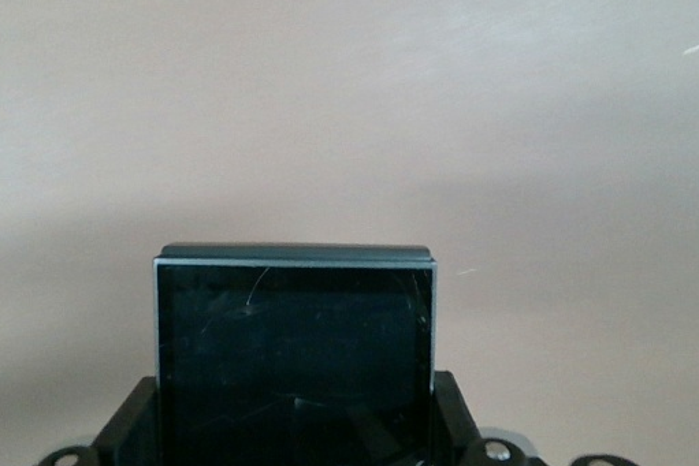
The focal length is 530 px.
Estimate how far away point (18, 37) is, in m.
0.309
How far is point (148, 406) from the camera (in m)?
0.137
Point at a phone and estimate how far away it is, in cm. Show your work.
Location: (296, 347)
Edge pixels: (159, 384), (431, 384)
Apparent size = 431 - 159 = 272 px
Real size ~ 7.1 cm
Depth = focal length * real size / apparent size = 530 * 7.1 / 272 = 13.8 cm
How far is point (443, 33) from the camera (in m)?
0.326
